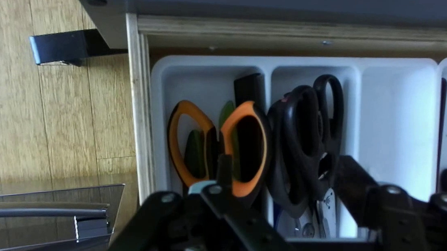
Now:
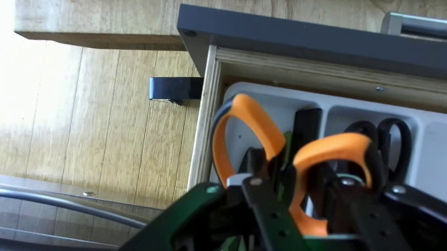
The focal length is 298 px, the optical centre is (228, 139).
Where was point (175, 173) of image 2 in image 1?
[93, 144]
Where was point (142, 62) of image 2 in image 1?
[13, 19]
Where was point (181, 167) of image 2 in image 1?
[98, 136]
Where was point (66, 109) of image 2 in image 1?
out of view
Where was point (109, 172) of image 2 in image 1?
[8, 160]
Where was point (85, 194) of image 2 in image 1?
out of view
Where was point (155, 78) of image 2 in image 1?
[36, 38]
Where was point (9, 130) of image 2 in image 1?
out of view
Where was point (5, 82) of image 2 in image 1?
out of view
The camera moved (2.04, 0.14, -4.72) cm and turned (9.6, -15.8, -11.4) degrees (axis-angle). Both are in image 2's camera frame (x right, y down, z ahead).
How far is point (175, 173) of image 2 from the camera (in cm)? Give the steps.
In image 1: (93, 144)
Lens distortion: small
With the camera's turn undone = (93, 144) rotated by (-9.6, 15.8, 11.4) degrees = (179, 175)
Disparity in x = 179 - 175 = 4 px, too small to triangulate
Depth ≈ 106.2 cm
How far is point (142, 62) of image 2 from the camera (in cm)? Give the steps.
In image 1: (13, 19)
Lens distortion: small
With the camera's turn undone = (13, 19) rotated by (-9.6, 15.8, 11.4) degrees = (144, 60)
Disparity in x = 144 - 142 = 2 px, too small to triangulate
Depth ≈ 107.1 cm
